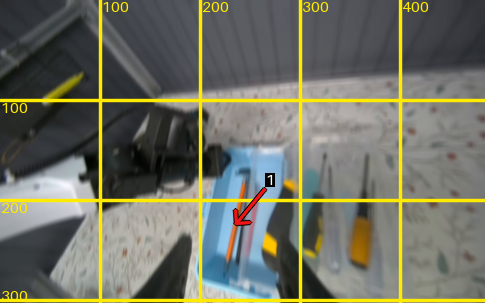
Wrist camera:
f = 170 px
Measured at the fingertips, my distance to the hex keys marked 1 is 32 centimetres.
